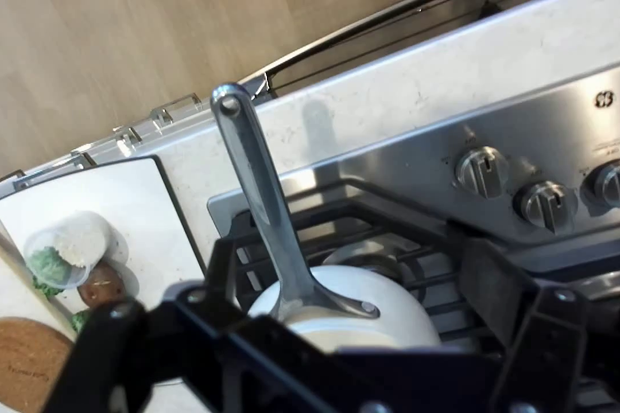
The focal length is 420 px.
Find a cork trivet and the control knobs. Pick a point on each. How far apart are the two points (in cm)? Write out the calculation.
Cork trivet: at (18, 347), depth ≈ 57.3 cm
Control knobs: at (482, 171), depth ≈ 38.1 cm
Gap in the image plane ≈ 57.8 cm
Depth gap = 57.3 - 38.1 = 19.2 cm
Straight-line distance = √(gap in the image plane² + depth gap²) = √(57.8² + 19.2²) = 60.9 cm
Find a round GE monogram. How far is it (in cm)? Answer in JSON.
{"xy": [604, 98], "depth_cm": 35.9}
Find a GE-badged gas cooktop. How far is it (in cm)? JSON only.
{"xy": [406, 163], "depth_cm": 40.4}
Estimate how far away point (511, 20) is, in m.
0.35
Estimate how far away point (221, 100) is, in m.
0.23
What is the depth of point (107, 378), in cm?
8.5
